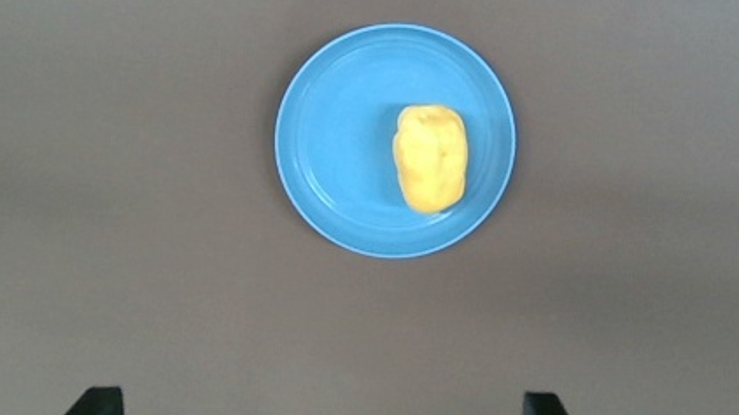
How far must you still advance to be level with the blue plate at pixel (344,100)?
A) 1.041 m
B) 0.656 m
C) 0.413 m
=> C) 0.413 m
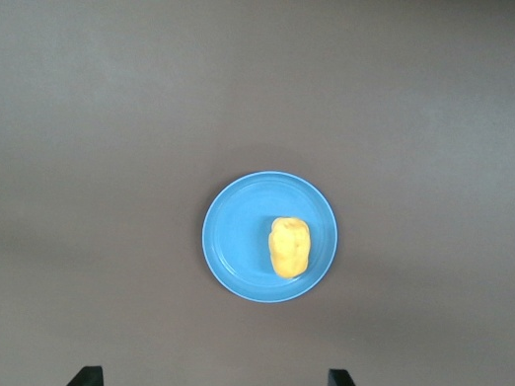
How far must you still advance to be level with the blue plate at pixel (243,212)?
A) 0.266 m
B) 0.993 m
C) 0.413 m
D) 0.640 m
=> C) 0.413 m
